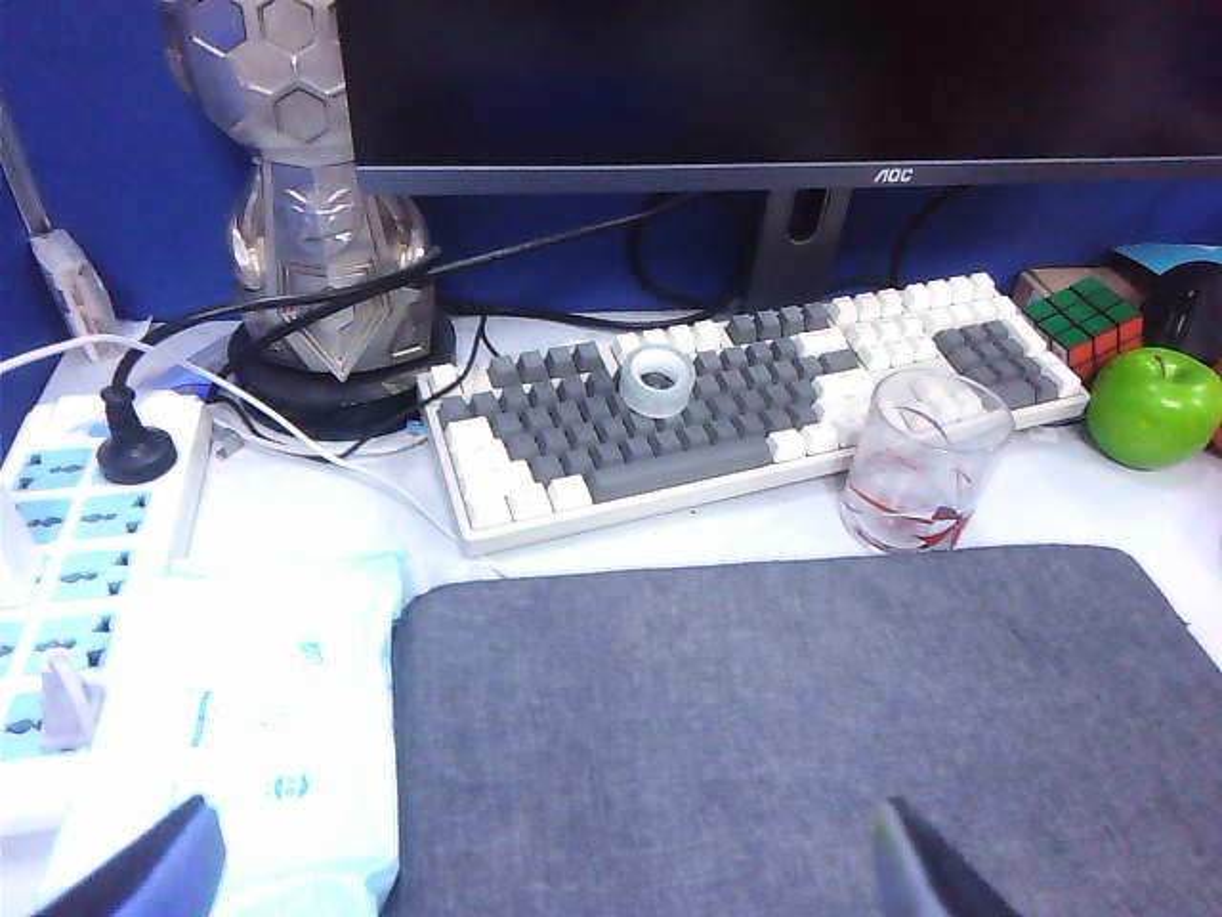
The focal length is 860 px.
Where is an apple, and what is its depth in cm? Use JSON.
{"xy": [1156, 400], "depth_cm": 56.8}
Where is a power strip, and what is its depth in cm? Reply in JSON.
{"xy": [107, 535], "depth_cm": 44.3}
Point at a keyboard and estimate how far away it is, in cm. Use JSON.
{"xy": [545, 453], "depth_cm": 51.6}
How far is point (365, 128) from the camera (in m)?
0.435
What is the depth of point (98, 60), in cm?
52.3
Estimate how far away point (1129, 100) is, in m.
0.518
